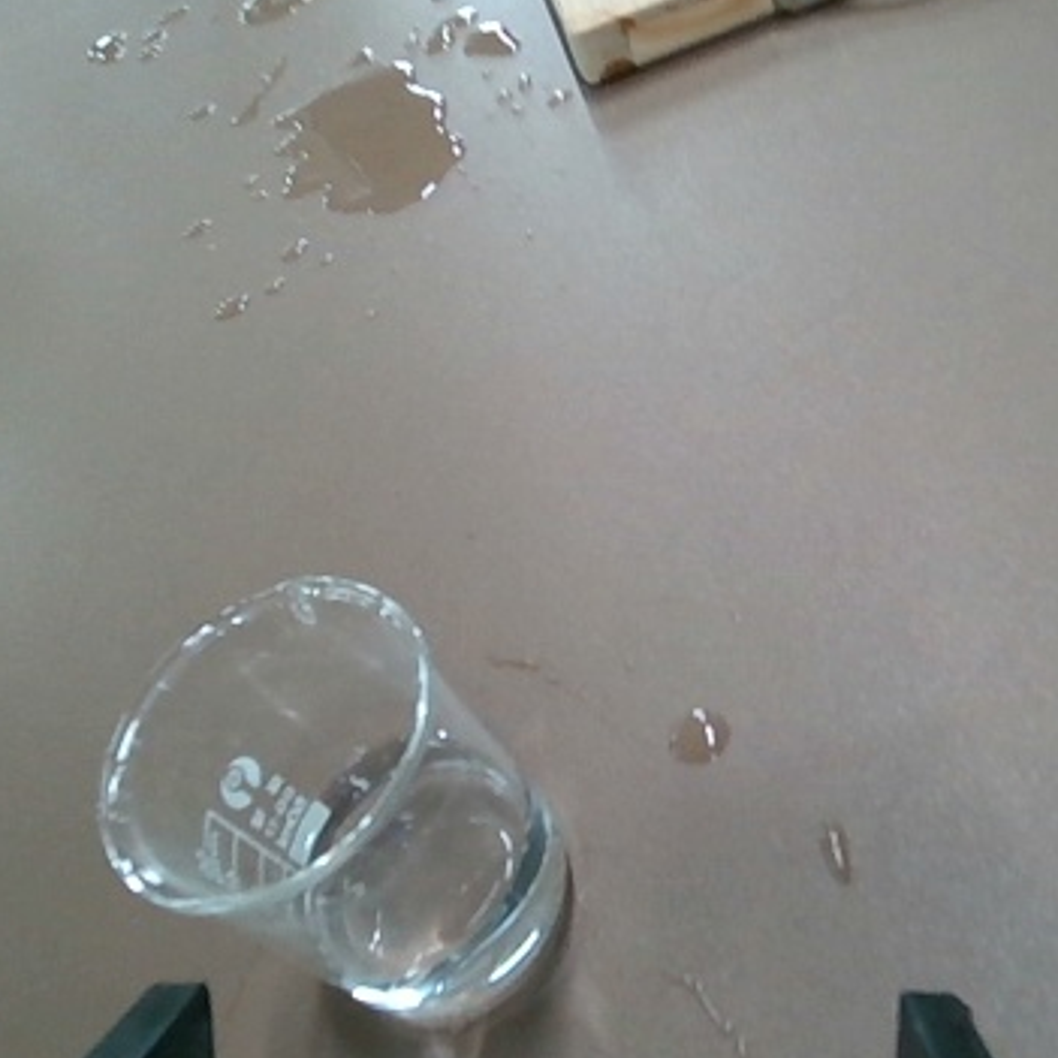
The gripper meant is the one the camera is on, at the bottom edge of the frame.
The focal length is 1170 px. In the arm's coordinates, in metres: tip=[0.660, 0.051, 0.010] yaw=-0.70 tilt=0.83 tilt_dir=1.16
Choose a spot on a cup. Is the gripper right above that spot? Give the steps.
Cup: at (305, 791)
Where the gripper would land: (603, 1051)
Gap right in the image: about -0.046 m
Gap up in the image: about 0.042 m
Image right, in the arm's axes = (cos(yaw), sin(yaw)) = (cos(-0.70), sin(-0.70)) = (0.765, -0.644)
Image up, in the arm's axes = (-sin(yaw), cos(yaw)) = (0.644, 0.765)
Move = gap right * image right + gap up * image up = -0.046 * (0.765, -0.644) + 0.042 * (0.644, 0.765) = (-0.008, 0.062) m
Target = tip + move = (0.660, 0.051) + (-0.008, 0.062) = (0.652, 0.113) m
Length of the move = sqrt((-0.008)^2 + 0.062^2) = 0.063 m
Lined up (within 0.02 m)? 0.063 >= 0.02, so no
